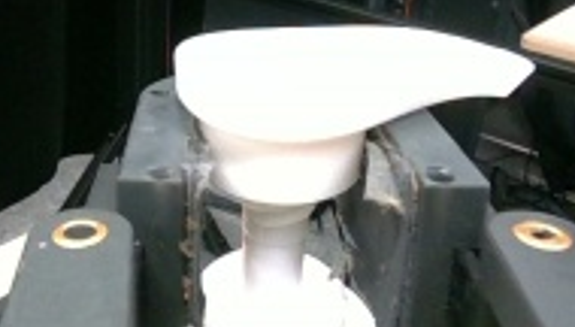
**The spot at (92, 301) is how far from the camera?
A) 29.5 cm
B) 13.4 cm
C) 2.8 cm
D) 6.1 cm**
D

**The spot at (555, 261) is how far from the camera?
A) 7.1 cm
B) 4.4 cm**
A

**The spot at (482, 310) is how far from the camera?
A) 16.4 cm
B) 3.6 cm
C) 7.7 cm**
C

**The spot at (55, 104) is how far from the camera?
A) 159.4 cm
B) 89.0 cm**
A

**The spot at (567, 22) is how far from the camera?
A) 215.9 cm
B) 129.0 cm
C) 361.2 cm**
B

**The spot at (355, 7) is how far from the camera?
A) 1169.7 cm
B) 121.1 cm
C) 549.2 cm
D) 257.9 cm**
B

